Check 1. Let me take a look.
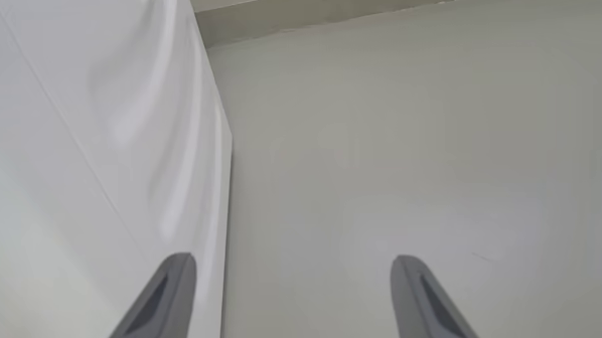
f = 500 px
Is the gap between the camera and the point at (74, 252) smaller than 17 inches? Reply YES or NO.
YES
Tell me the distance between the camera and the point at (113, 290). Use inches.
about 11.2 inches
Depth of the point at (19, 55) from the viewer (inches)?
about 9.2 inches
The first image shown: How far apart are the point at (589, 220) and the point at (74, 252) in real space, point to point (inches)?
about 21.1 inches
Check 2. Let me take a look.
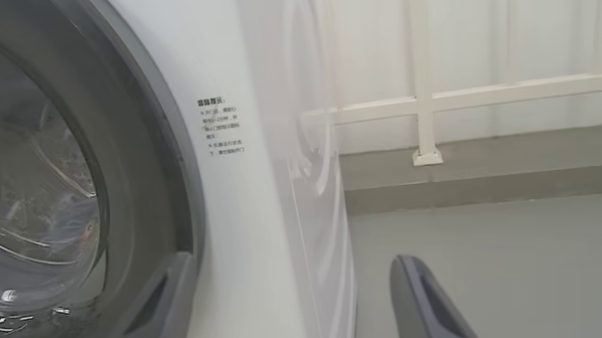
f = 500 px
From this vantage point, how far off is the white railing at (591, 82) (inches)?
about 48.6 inches
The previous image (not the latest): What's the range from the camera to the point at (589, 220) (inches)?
about 22.0 inches
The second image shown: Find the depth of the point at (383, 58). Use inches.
about 52.5 inches
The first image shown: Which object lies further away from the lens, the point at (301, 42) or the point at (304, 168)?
the point at (301, 42)
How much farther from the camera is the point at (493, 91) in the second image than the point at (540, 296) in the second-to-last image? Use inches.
30.9 inches
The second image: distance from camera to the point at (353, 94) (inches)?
about 54.2 inches
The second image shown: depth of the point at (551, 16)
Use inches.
about 49.1 inches
